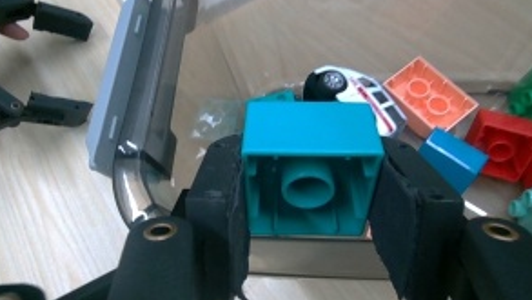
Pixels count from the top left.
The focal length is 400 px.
How much does the orange block measure along its longest side (metres)? About 0.049 meters.
Looking at this photo, what's the depth of the orange block (metres)? About 0.243 meters.
Depth to the toy car, please. Report lengths in metres. About 0.227 meters.
